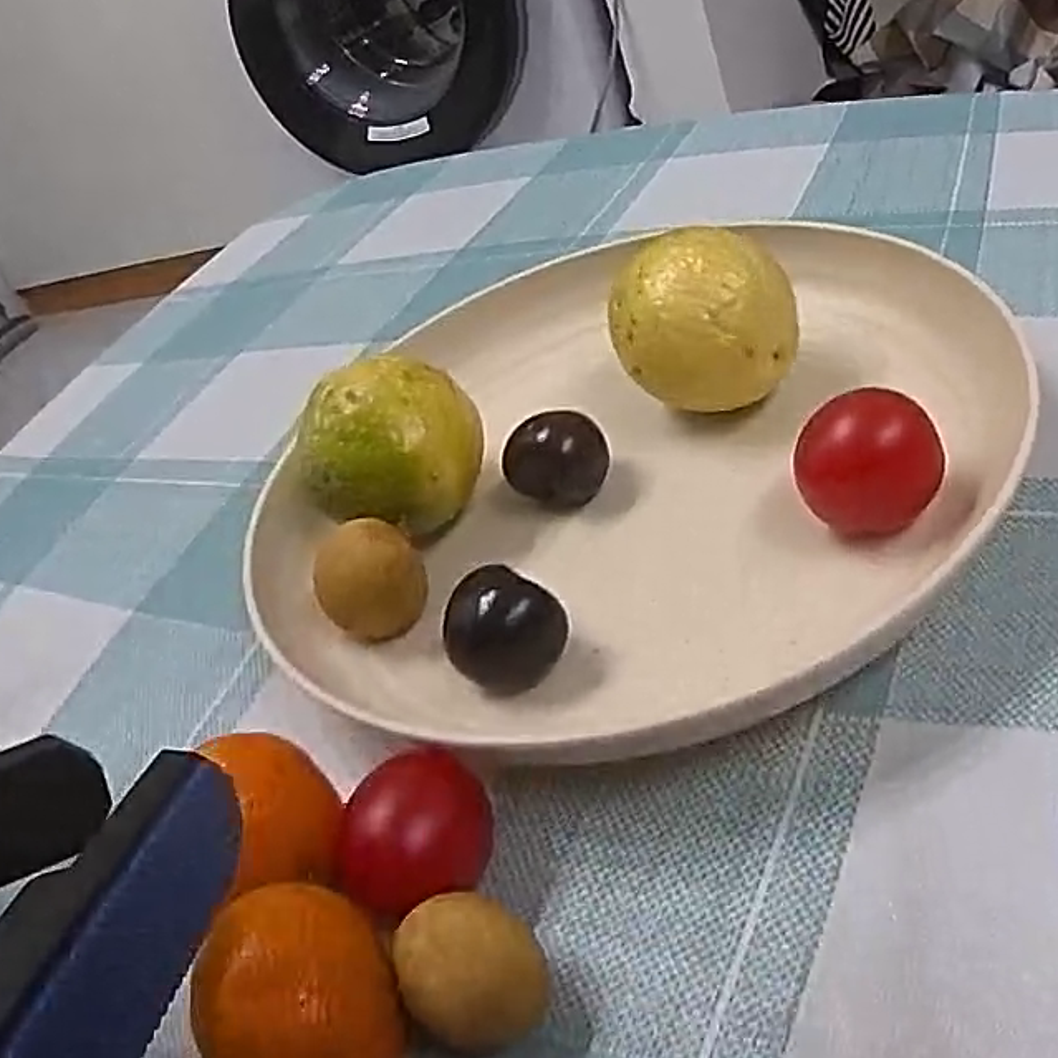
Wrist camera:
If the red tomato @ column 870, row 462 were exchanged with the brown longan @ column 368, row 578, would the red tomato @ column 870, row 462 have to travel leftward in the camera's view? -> Yes.
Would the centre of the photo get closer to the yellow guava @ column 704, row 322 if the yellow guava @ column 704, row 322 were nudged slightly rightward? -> No.
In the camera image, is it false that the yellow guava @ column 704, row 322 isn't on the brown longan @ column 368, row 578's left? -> No.
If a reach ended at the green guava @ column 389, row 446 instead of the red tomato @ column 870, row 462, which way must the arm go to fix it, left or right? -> Right.
